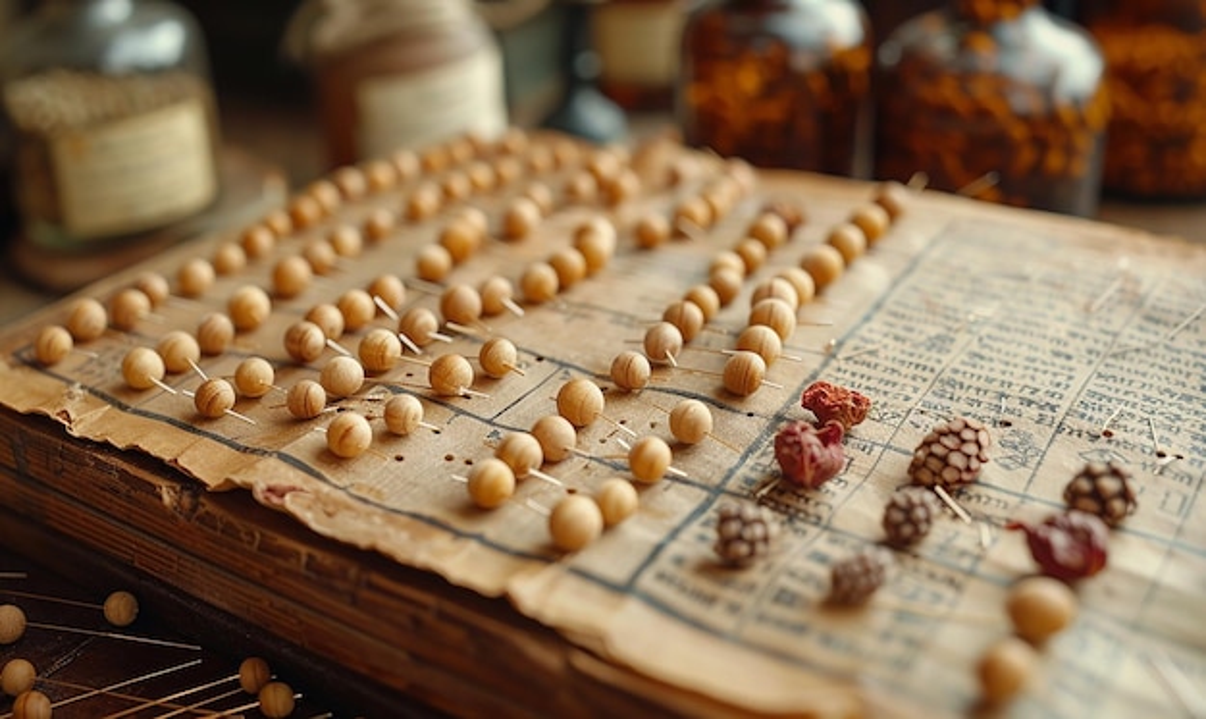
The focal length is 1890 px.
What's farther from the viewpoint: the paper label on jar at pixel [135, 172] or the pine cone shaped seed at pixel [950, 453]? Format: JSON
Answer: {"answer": "paper label on jar"}
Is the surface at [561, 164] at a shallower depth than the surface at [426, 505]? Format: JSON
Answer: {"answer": false}
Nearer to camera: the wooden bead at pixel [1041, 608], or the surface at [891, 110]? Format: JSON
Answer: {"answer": "wooden bead at pixel [1041, 608]"}
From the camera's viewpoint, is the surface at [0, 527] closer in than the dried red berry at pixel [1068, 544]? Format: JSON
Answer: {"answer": false}
